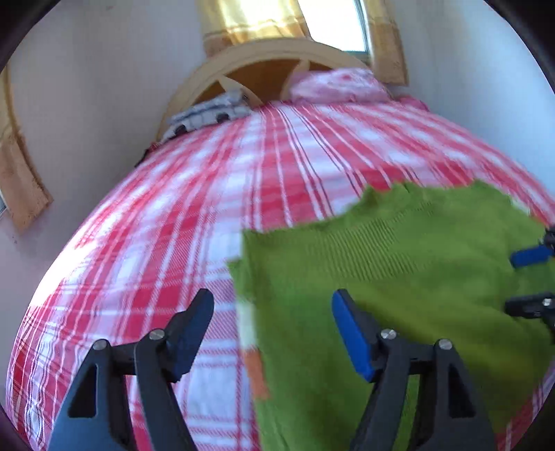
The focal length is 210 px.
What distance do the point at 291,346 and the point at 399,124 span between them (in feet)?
2.330

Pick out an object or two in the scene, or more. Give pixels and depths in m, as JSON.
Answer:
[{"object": "green knitted sweater", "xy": [399, 264], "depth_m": 0.155}, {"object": "wooden arched headboard", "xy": [264, 59], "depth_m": 1.070}, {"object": "grey patterned pillow", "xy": [212, 113], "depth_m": 1.065}, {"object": "red plaid bed", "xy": [173, 226], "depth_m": 0.298}, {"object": "pink pillow", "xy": [336, 85], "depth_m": 0.903}]

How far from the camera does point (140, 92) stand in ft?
3.776

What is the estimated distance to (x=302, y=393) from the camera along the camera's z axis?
96 mm

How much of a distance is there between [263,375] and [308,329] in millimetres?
42

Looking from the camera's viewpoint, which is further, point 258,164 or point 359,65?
point 359,65

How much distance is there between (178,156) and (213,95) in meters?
0.911

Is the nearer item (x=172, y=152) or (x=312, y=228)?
(x=312, y=228)

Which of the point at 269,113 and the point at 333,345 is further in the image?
the point at 269,113

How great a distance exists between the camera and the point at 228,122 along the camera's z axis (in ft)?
3.206

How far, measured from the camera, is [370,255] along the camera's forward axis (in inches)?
6.67

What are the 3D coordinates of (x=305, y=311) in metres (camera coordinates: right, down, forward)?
(0.023, 0.051, 0.137)

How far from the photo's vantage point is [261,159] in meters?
0.437

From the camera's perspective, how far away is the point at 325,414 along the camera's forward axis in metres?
0.084

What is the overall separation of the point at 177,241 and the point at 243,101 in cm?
126.5

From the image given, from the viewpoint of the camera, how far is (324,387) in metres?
0.097

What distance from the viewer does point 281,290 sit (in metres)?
0.153

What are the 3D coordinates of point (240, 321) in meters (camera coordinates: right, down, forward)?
(-0.022, 0.061, 0.142)
